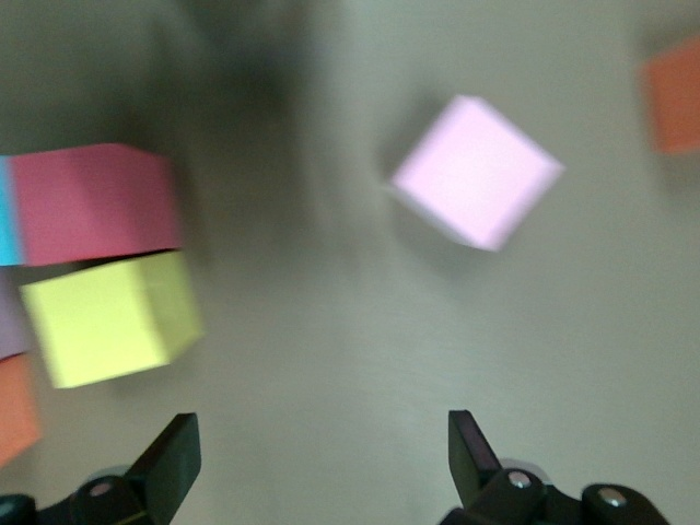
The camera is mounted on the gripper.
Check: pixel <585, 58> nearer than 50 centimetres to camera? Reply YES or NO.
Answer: YES
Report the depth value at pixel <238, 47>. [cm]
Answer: 27.7 centimetres
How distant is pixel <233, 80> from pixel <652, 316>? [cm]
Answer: 33.6 centimetres
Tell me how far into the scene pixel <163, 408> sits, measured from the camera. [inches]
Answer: 11.7 inches
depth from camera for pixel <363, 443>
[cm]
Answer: 30.4 centimetres
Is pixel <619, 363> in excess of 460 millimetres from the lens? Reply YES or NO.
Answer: NO
